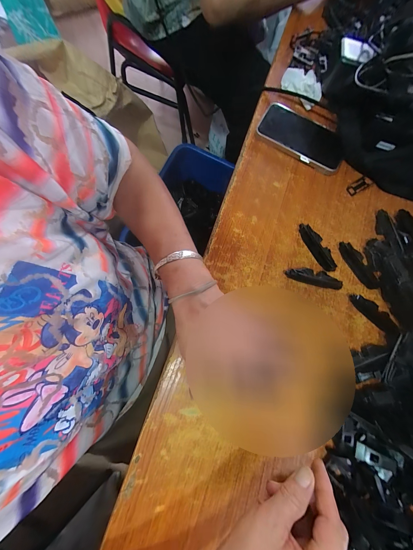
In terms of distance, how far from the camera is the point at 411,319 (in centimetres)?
29.6

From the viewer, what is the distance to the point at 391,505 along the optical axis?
238 mm

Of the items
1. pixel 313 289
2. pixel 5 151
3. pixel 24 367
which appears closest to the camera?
pixel 5 151

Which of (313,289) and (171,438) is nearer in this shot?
(171,438)

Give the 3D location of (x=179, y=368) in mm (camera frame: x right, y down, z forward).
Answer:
(-36, 123, 270)

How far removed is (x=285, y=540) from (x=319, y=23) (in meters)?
0.79

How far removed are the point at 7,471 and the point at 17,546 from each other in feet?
2.12

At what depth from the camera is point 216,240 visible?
1.007 feet

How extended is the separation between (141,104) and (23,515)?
2.518ft

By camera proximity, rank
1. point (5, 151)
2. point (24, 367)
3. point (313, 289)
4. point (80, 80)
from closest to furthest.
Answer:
point (5, 151), point (24, 367), point (313, 289), point (80, 80)

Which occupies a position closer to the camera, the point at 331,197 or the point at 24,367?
the point at 24,367

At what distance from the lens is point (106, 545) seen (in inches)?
8.97

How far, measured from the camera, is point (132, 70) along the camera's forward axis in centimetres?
75.4

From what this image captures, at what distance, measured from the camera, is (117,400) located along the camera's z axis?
31.0 cm

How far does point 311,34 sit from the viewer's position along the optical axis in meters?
0.39

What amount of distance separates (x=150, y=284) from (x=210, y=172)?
0.52 m

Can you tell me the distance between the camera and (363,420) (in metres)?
0.26

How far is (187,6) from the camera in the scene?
0.47 metres

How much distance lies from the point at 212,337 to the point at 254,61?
27.46 inches

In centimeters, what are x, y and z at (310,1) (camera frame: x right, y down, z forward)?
(21.1, -55.7, 41.8)

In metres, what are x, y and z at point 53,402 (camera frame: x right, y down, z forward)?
(-0.135, 0.112, 0.181)

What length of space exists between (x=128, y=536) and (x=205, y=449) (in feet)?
0.39

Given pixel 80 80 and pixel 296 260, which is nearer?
pixel 296 260
